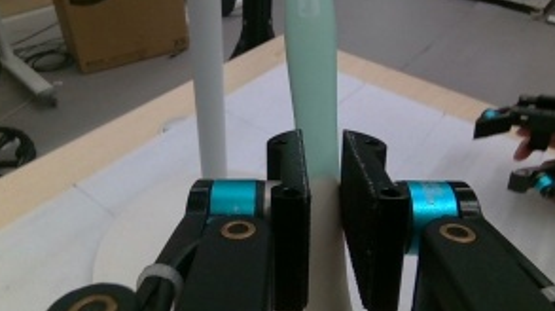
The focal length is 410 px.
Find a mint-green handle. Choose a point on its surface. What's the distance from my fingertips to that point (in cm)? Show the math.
Where the fingertips would meet: pixel (317, 173), depth ≈ 11.4 cm
Mint-green handle: pixel (311, 42), depth ≈ 12.7 cm
Ahead = object depth − fingertip depth = 12.7 − 11.4 = 1.3 cm
Right of the fingertips ≈ -0.1 cm
Down from the fingertips ≈ -3.9 cm
Distance = √(ahead² + right² + down²) = √(1.3² + (-0.1)² + (-3.9)²) = 4.1 cm
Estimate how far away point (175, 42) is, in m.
2.052
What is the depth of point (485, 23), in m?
2.698
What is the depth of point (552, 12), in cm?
291.6
